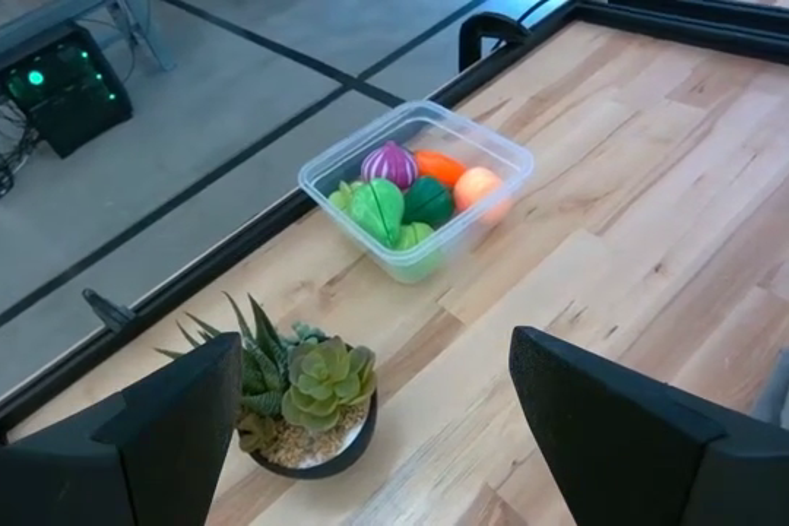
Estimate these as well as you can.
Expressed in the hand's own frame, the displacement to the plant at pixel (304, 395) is 28 mm left, 131 mm down and 169 mm forward.
